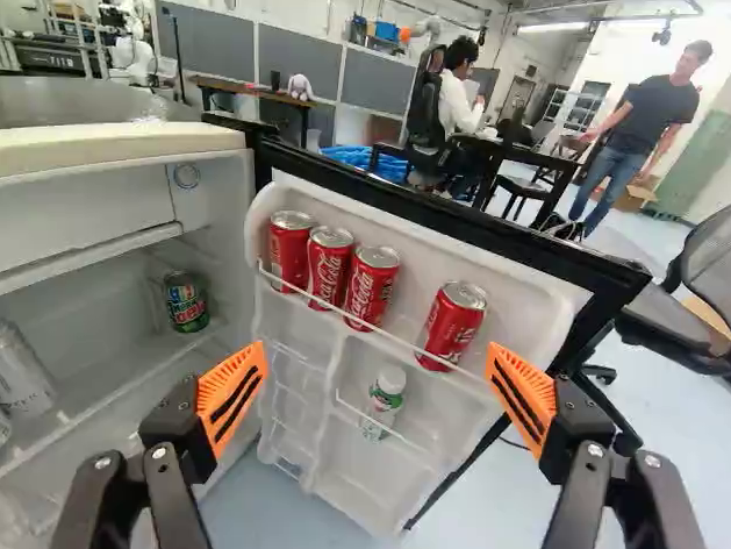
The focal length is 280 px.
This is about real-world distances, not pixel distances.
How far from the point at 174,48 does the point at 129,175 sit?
10.322 feet

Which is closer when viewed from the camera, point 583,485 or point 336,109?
point 583,485

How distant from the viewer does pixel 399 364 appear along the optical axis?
15.23 inches

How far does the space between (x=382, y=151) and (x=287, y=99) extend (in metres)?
1.017

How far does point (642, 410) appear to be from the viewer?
1.153 metres

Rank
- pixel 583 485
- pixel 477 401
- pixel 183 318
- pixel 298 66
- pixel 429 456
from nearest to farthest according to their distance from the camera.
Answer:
pixel 583 485 → pixel 477 401 → pixel 429 456 → pixel 183 318 → pixel 298 66

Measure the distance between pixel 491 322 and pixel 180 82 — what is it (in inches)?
132.55

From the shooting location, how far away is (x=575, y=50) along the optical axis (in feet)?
19.602

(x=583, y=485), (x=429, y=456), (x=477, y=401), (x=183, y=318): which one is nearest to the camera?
(x=583, y=485)

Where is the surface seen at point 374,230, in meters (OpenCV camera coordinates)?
(0.012, -0.053, 0.345)

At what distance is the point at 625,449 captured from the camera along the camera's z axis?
3.093 ft

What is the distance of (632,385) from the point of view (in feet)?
4.168

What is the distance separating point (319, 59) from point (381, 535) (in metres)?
3.775

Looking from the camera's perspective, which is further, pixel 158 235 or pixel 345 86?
pixel 345 86

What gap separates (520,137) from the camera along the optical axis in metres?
2.203

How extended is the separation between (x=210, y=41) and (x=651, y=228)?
21.390 feet

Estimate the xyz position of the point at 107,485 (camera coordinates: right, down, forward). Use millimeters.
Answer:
(-88, 72, 92)

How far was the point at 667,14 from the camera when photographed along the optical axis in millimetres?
4332

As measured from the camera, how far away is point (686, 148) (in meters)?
4.586

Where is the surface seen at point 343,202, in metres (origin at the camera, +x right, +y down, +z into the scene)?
(-0.027, -0.087, 0.346)

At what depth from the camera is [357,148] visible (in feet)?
11.307

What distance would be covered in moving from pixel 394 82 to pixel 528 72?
5125 mm

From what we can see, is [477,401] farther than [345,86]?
No
